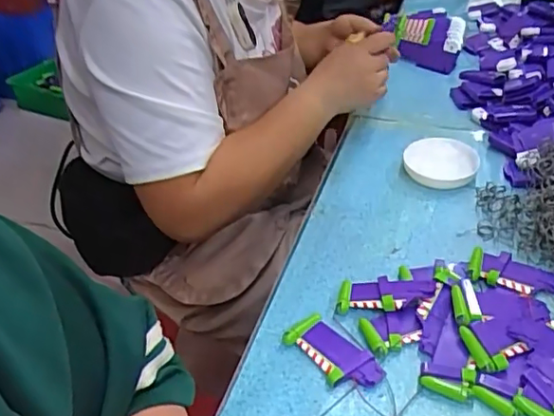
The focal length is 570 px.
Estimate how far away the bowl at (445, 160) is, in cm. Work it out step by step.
Edges: (402, 163), (480, 163)
Real size: about 9.8 cm
Size in pixels = 480 - 402 = 78 px
Distance from the camera = focal length * real size / size in pixels = 570 * 9.8 / 78 = 71.6 cm
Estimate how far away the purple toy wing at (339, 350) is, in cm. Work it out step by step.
Edges: (298, 321), (372, 386)
Real size: about 8.4 cm
Size in pixels = sqrt((372 - 298)^2 + (386 - 321)^2) = 98 px
Distance from the camera = focal length * real size / size in pixels = 570 * 8.4 / 98 = 48.9 cm
